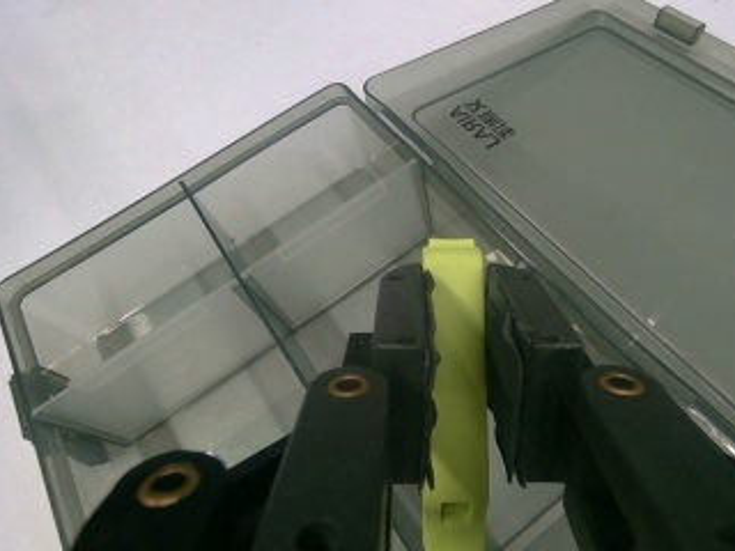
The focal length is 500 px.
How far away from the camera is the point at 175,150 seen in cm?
24.1

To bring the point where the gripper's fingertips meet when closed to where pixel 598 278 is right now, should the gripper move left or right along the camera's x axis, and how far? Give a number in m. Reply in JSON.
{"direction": "right", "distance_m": 0.057}

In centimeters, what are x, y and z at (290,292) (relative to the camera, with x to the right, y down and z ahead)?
(-2.4, 0.5, 16.1)

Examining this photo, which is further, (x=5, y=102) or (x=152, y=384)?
(x=5, y=102)

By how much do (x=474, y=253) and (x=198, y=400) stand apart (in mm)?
122

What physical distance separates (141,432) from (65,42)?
25.5 centimetres

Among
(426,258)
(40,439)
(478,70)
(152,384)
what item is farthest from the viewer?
(478,70)

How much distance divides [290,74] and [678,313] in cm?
20.4

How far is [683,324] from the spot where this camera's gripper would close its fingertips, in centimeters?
8.7

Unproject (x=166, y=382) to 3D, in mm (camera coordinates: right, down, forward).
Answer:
(-61, 33, 159)

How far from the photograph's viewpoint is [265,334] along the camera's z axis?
0.17 metres

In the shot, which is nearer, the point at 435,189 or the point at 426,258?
the point at 426,258

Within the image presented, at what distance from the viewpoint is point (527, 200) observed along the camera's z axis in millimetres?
175

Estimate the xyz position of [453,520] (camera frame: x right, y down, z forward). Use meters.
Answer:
(0.015, 0.042, 0.084)

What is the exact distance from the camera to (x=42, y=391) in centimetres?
14.7

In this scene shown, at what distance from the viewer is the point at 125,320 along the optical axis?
0.20 meters

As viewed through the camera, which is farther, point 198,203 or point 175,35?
point 175,35

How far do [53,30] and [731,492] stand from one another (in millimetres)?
390

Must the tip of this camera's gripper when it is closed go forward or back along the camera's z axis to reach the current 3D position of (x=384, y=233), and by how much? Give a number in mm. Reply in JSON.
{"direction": "forward", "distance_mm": 56}

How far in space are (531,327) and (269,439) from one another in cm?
11.5

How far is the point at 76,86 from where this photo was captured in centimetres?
28.4

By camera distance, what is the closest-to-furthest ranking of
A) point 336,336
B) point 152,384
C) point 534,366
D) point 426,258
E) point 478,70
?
point 534,366 → point 426,258 → point 152,384 → point 336,336 → point 478,70

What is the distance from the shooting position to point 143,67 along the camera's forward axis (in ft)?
0.92

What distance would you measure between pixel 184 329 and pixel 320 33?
0.19 meters

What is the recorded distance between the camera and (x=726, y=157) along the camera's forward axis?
0.560 ft

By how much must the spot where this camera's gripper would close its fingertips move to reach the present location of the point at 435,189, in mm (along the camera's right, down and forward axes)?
(3, -34, 46)

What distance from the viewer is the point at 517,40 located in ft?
0.68
